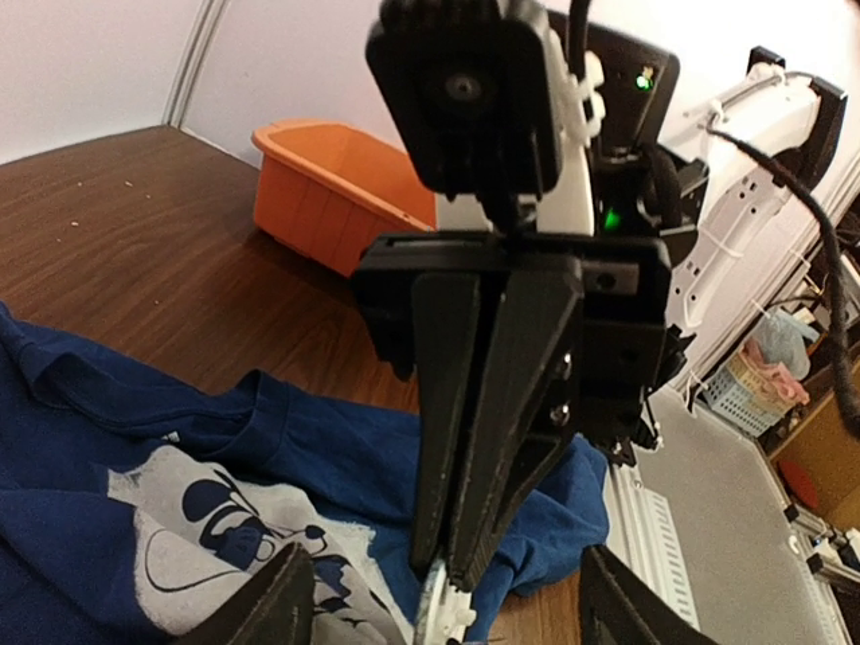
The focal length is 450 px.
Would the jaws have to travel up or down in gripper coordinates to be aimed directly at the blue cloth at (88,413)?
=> The gripper should go down.
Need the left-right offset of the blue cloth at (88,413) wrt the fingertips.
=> Estimate: 19.5 cm left.
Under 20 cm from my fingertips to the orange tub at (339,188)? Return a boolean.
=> False
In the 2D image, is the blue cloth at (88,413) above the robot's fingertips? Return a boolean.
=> True.
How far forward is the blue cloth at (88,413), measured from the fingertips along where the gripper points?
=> Looks like 9.4 cm.
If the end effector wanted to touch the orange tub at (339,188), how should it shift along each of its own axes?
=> The gripper should go 9.7 cm left, 4.9 cm up and 34.5 cm forward.
